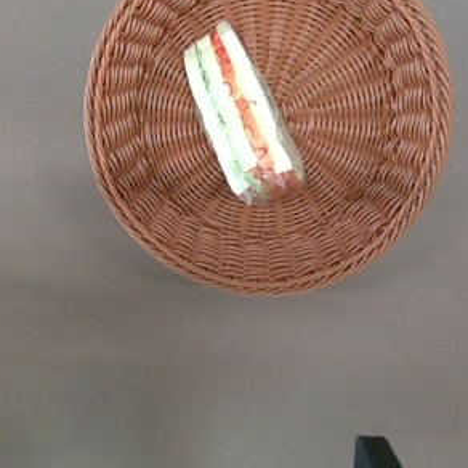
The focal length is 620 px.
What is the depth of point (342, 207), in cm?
55.6
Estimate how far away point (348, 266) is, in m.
0.530
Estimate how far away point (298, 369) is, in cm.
62.8
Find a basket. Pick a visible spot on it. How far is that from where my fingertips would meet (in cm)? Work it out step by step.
Where the fingertips would meet: at (176, 444), depth ≈ 16.3 cm
Basket: at (379, 197), depth ≈ 53.7 cm
Ahead = object depth - fingertip depth = 53.7 - 16.3 = 37.4 cm
Right of the fingertips ≈ 14.8 cm
Down from the fingertips ≈ -9.4 cm
Distance = sqrt(ahead^2 + right^2 + down^2) = sqrt(37.4^2 + 14.8^2 + (-9.4)^2) = 41.3 cm
